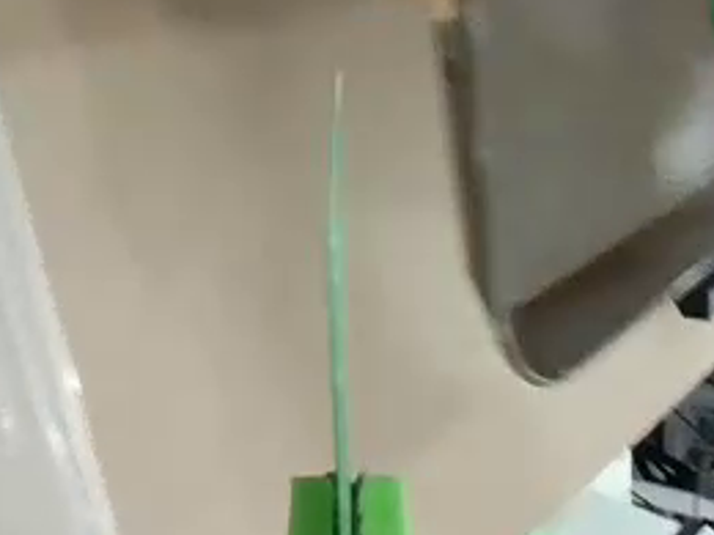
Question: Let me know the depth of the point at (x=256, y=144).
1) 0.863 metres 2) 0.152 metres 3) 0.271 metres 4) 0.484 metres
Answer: 4)

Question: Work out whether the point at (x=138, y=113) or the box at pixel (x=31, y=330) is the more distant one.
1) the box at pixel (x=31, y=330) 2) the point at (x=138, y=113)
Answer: 2)

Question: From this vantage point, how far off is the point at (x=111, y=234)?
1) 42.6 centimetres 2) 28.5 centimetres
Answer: 1)

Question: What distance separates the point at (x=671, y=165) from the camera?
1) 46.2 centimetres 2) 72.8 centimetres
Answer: 1)

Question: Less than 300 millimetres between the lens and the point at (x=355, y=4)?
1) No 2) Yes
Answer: 1)

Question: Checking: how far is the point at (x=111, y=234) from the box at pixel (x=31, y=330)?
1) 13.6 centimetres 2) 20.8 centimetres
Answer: 1)

